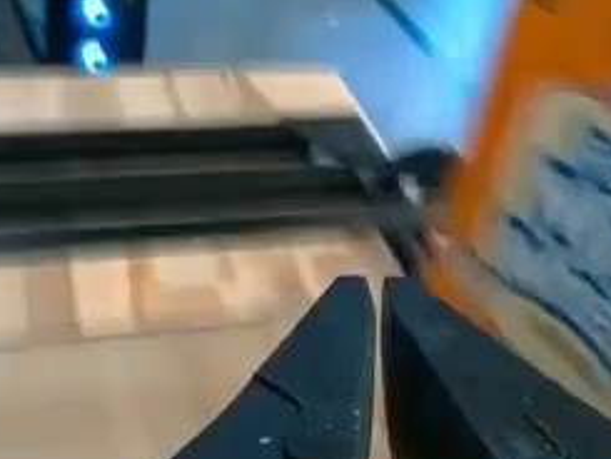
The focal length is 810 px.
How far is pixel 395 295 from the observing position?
9.9cm

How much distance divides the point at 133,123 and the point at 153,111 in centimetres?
2.6

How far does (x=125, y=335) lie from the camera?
41.4 cm

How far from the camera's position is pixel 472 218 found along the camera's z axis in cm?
17.1

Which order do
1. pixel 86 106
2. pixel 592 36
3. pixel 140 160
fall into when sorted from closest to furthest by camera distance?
pixel 592 36
pixel 140 160
pixel 86 106

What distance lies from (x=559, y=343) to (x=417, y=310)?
72 mm

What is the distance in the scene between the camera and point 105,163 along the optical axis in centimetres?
51.9

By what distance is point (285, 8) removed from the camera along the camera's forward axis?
2974mm

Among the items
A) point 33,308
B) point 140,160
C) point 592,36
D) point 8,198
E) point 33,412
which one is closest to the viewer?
point 592,36

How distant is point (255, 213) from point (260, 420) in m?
0.438

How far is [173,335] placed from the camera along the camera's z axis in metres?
0.417

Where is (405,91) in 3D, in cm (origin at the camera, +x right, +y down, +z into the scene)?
(31.5, -44.0, 255.1)

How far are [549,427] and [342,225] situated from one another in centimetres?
44.2

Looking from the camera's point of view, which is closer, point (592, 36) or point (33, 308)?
point (592, 36)

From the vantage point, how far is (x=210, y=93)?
2.065ft

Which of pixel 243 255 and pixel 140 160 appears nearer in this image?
pixel 243 255

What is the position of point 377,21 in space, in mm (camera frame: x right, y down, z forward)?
(270, -781, 2998)

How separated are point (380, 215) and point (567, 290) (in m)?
0.358

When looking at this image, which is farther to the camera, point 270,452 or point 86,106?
point 86,106

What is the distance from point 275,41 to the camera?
272.7 centimetres

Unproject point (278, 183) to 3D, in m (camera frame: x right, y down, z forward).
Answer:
(-0.017, -0.030, 0.518)

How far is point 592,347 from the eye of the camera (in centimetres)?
14.8

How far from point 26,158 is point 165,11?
95.92 inches
